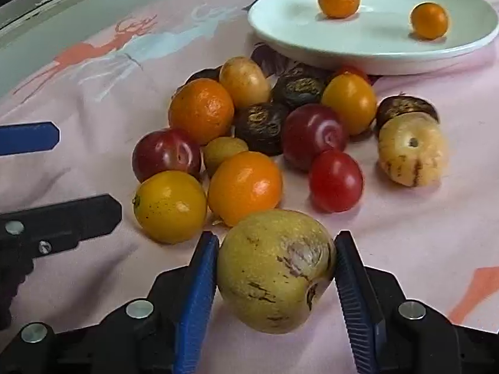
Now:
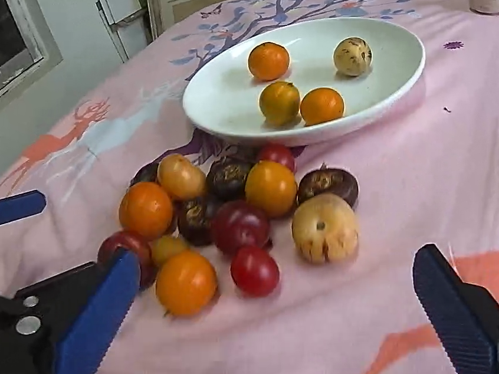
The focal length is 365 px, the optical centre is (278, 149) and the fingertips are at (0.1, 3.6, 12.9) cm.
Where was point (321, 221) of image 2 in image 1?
[414, 138]
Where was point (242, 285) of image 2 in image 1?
[321, 193]
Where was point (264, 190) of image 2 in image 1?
[344, 103]
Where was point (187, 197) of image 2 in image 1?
[252, 102]
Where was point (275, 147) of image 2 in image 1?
[351, 69]
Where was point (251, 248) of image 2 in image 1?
[335, 153]
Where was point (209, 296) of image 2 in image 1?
[273, 206]
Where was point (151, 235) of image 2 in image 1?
[206, 135]
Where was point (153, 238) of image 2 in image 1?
[207, 139]
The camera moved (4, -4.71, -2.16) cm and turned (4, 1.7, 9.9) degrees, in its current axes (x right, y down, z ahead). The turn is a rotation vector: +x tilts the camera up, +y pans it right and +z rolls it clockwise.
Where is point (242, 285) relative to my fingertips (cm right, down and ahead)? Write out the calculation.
Match in image 1: (321, 193)
Lens distortion: small
Without the rotation = (321, 193) rotated by (-4, -1.7, -9.9) degrees = (320, 212)
Disparity in x = 320 − 242 = 78 px
Pixels from centre = 320 − 278 = 42 px
Depth = (focal length × move right − pixels from centre × move ahead) / disparity = (365 × 4 − 42 × (-2.16)) / 78 = (1460 − (-90.72)) / 78 = 1550.72 / 78 = 19.9 cm
Right of the camera ≈ -2.0 cm
Down from the camera ≈ 7.8 cm
From the fingertips = (right, down, depth) − fingertips = (-2.0, 7.8, 19.9) − (0.1, 3.6, 12.9) = (-2.1, 4.2, 7.0) cm
Would closing now pinch that exact spot? no
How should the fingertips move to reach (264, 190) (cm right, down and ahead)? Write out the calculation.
Match in image 1: (344, 103)
Lens distortion: small
Without the rotation = (344, 103) rotated by (-4, -1.7, -9.9) degrees = (326, 119)
Disparity in y = 119 − 190 = -71 px
Pixels from centre = 119 − 149 = -30 px
Depth = (focal length × move down − pixels from centre × move ahead) / disparity = (365 × (-4.71) − (-30) × (-2.16)) / (-71) = (-1719.15 − 64.8) / (-71) = -1783.95 / (-71) = 25.1 cm
Right of the camera = (x − centre x) × depth / focal length = (264 − 278) × 25.1 / 365 = -1.0 cm
Down from the camera = (y − centre y) × depth / focal length = (190 − 149) × 25.1 / 365 = 2.8 cm
From the fingertips = (right, down, depth) − fingertips = (-1.0, 2.8, 25.1) − (0.1, 3.6, 12.9) = (-1.1, -0.8, 12.2) cm
Would closing now pinch that exact spot? no
